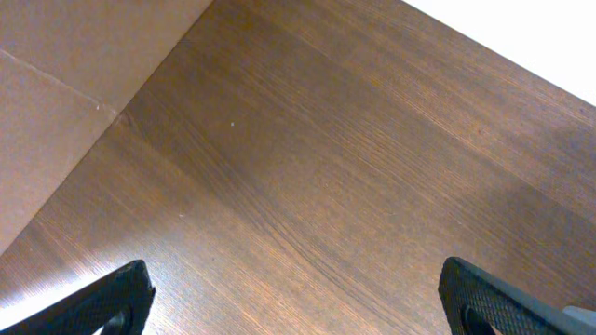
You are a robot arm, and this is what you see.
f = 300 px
camera-to-spot at column 291, row 290 distance:
0.42 m
the spot at column 131, row 63 range from camera:
0.46 m
Euclidean the spot at column 25, row 235–the spot at column 291, row 290:
0.43 m
measured depth of the spot at column 18, row 223:
0.46 m
the spot at column 230, row 97 depth estimate:
0.48 m
the spot at column 25, row 235 distance from lens:
0.47 m
Euclidean distance the spot at column 131, row 63 to the spot at column 562, row 305:
0.68 m
the spot at column 562, row 305 depth (from camera):
0.38 m
